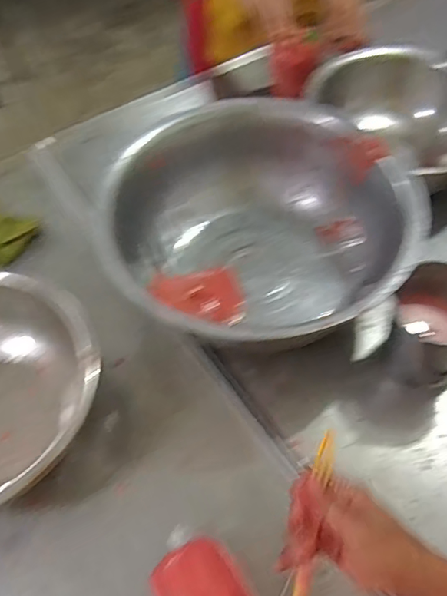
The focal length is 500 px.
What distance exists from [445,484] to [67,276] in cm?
68.6

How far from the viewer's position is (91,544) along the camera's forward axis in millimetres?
627

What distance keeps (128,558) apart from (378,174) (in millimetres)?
645

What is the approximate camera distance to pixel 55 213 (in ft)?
3.226

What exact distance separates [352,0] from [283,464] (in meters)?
0.942

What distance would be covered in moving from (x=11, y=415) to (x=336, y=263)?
558 millimetres

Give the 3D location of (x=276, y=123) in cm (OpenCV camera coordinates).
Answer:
(8.3, -25.7, 80.3)

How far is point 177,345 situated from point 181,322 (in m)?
0.164

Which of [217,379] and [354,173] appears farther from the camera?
[354,173]

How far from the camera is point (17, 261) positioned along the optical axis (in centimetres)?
91.4

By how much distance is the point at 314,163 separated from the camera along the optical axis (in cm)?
83.1

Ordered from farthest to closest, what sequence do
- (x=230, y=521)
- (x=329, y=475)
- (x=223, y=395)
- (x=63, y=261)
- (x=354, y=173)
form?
1. (x=63, y=261)
2. (x=354, y=173)
3. (x=223, y=395)
4. (x=230, y=521)
5. (x=329, y=475)

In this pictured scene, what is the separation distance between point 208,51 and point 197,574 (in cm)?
120.0

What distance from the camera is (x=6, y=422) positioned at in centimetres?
72.1

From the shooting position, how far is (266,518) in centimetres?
60.1

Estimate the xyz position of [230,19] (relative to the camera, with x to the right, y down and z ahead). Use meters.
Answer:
(0.019, -0.616, 1.233)

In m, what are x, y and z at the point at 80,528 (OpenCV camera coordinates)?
(-0.190, 0.310, 0.641)

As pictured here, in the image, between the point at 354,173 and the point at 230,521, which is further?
the point at 354,173

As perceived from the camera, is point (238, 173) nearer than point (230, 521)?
No

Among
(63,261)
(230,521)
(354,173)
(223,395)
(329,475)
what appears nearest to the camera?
(329,475)

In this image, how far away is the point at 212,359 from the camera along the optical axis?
0.743 metres

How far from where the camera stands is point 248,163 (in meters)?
0.834

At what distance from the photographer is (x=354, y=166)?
804 millimetres
